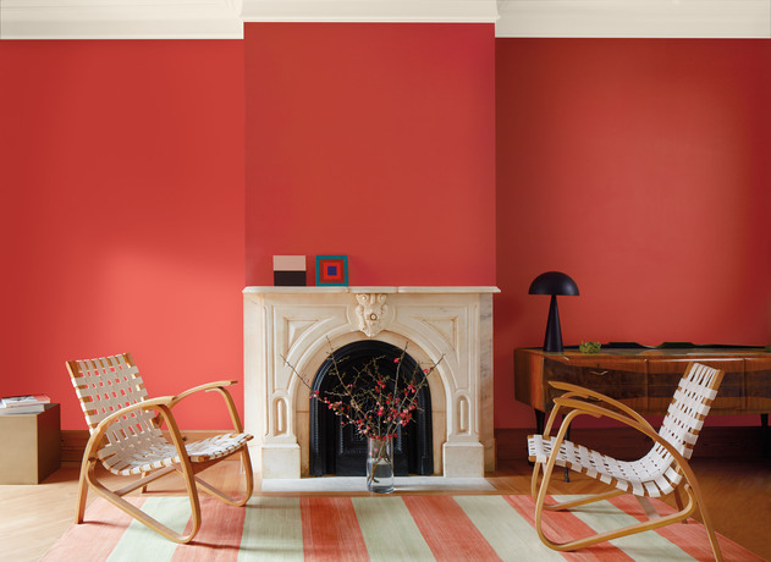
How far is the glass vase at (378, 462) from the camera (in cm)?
389.6
